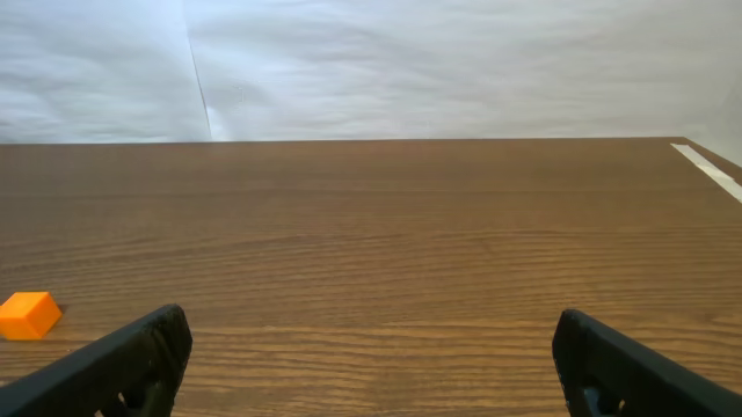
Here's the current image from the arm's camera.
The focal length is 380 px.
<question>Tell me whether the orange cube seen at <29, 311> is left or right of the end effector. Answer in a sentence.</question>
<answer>To grasp the orange cube seen at <29, 311>, the jaws have to slide left.</answer>
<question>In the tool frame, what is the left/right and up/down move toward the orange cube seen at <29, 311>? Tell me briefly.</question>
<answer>You'd move 0.266 m to the left and 0.131 m down.</answer>
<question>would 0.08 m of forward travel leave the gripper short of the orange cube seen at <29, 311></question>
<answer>yep</answer>
